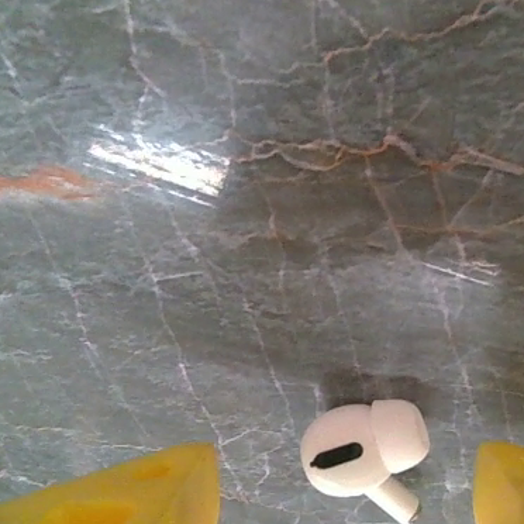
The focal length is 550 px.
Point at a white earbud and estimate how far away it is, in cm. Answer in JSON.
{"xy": [358, 444], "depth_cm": 9.5}
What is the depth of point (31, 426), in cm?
12.9
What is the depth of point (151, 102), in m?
0.078
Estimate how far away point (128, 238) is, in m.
0.093
